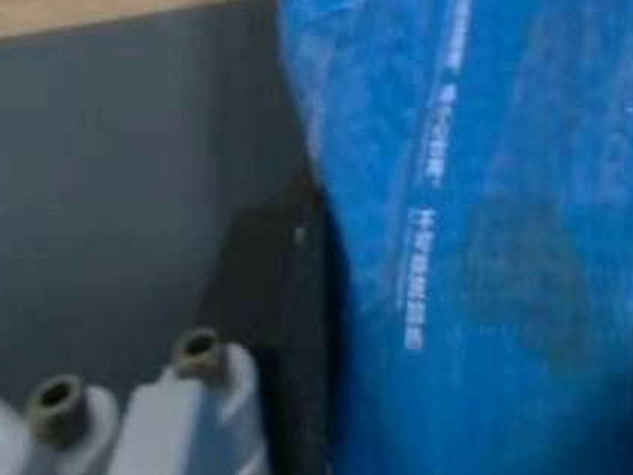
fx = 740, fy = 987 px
<question>Compare the depth of point (251, 74) and point (223, 379); which is closer to the camera? Reply in plain English.</question>
<answer>Point (223, 379), I think.</answer>
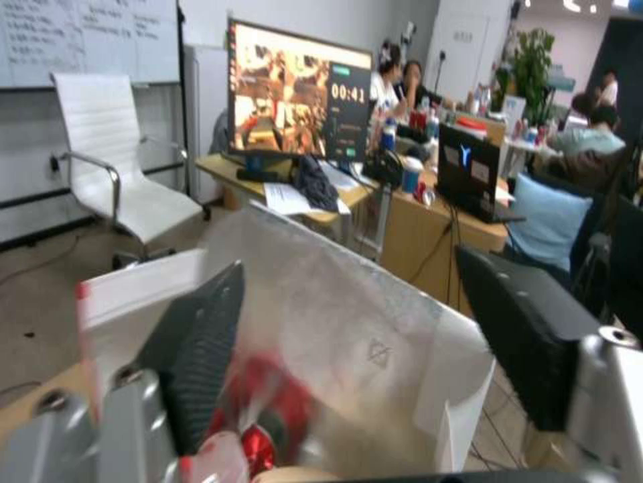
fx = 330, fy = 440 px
<question>Compare the depth of point (122, 72) and point (271, 167); which is closer to the camera? Reply in plain English.</question>
<answer>Point (271, 167), I think.</answer>
